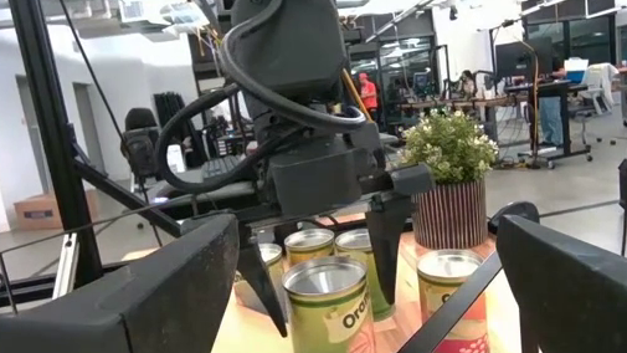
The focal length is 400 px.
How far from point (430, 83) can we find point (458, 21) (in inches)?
38.70

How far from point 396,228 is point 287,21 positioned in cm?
16.5

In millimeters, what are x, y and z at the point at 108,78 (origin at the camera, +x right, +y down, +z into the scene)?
(-2595, -1244, 5208)

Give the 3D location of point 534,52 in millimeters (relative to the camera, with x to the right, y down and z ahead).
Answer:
(2325, -1296, 4014)

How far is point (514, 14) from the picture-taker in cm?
520.6

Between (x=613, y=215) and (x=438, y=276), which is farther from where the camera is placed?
(x=613, y=215)

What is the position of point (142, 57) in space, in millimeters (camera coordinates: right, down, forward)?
(-2179, -1519, 5201)

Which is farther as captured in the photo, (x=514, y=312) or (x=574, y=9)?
(x=574, y=9)

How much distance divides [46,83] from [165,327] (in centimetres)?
76.8

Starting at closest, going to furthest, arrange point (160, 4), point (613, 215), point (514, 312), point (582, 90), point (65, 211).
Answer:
point (514, 312), point (65, 211), point (613, 215), point (582, 90), point (160, 4)

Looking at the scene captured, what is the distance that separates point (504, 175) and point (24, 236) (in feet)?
17.252

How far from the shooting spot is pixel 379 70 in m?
5.277

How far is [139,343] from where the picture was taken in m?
0.064

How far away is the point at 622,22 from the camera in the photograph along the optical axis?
16.609 ft

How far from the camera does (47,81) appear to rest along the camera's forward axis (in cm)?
69.0

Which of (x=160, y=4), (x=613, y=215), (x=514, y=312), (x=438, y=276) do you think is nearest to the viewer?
(x=438, y=276)

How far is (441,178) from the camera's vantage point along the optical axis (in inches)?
25.36

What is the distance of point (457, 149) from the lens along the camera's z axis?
641mm

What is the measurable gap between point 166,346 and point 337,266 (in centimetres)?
25.4

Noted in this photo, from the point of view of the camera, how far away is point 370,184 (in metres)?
0.302

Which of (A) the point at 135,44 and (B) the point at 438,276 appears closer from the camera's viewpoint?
(B) the point at 438,276

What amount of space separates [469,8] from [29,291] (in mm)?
5871

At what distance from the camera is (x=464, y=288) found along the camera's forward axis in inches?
7.27
